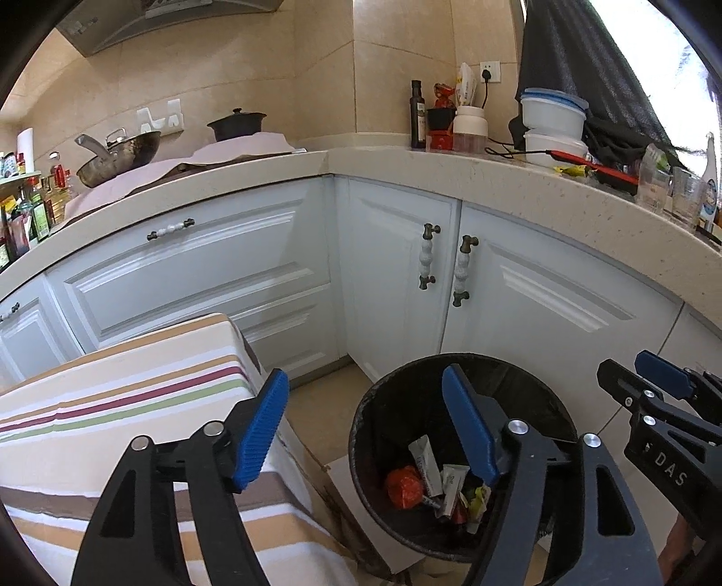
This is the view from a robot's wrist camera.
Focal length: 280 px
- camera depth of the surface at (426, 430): 40.0 cm
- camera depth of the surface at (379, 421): 32.8 cm
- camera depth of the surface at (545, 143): 45.9 cm
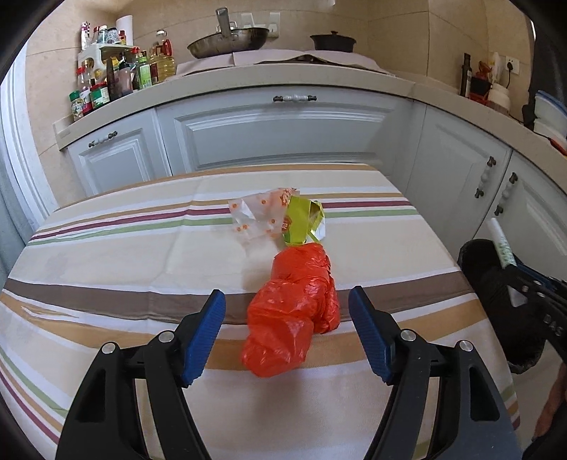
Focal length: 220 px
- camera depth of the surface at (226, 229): 22.9 cm
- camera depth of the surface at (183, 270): 18.5 cm
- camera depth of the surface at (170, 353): 6.3 cm
